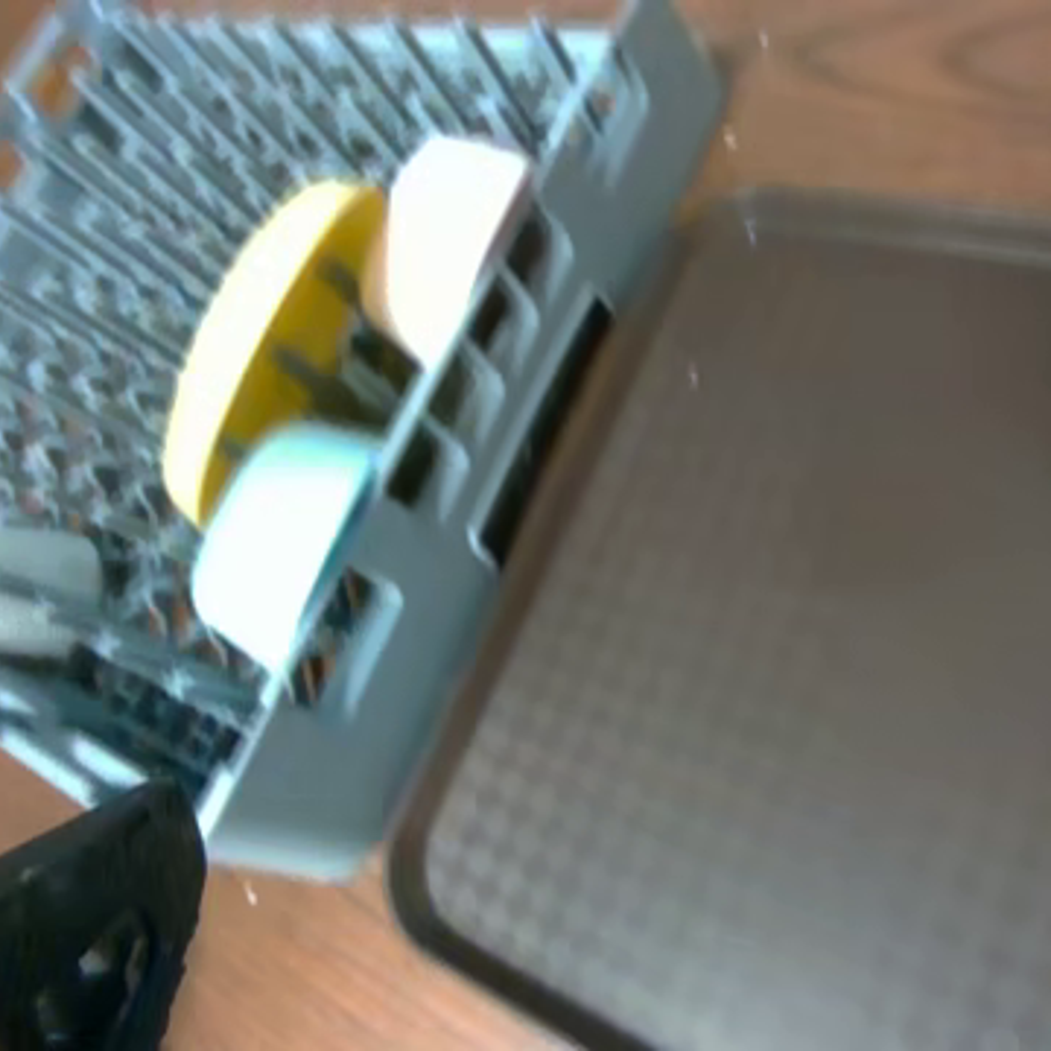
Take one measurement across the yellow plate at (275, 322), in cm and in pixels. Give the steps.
Actual span: about 16.0 cm
Edges: (186, 515), (350, 186)
Span in the image = sqrt((350 - 186)^2 + (515 - 186)^2) = 368 px
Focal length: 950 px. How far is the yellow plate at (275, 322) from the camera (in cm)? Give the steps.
Depth = focal length * actual span / span in the image = 950 * 16.0 / 368 = 41.3 cm
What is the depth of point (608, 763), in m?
0.419
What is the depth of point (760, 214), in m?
0.502
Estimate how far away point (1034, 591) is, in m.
0.384
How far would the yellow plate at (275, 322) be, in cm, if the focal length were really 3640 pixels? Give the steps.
Depth = focal length * actual span / span in the image = 3640 * 16.0 / 368 = 158.3 cm
